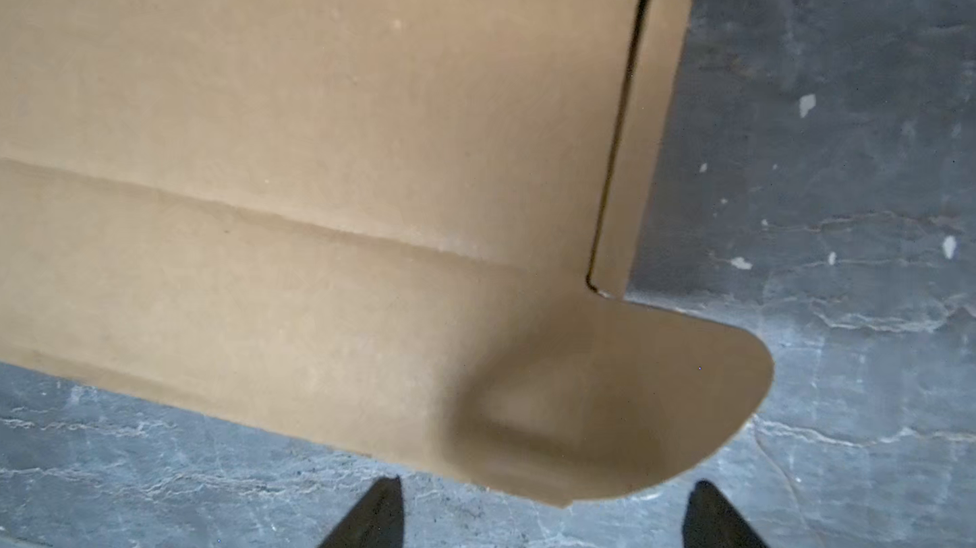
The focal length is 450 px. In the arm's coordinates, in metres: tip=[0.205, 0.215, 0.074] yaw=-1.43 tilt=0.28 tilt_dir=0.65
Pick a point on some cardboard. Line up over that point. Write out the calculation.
Cardboard: at (300, 73)
Where the gripper would land: (578, 352)
Gap right in the image ≈ -0.053 m
Gap up in the image ≈ 0.080 m
Image right, in the arm's axes = (cos(yaw), sin(yaw)) = (cos(-1.43), sin(-1.43)) = (0.140, -0.990)
Image up, in the arm's axes = (-sin(yaw), cos(yaw)) = (0.990, 0.140)
Move = gap right × image right + gap up × image up = -0.053 × (0.140, -0.990) + 0.080 × (0.990, 0.140) = (0.072, 0.064) m
Goal = tip + move = (0.205, 0.215) + (0.072, 0.064) = (0.277, 0.279) m
Distance to move = √(0.072² + 0.064²) = 0.096 m
Lined up already (within 0.02 m)? 0.096 ≥ 0.02, so no
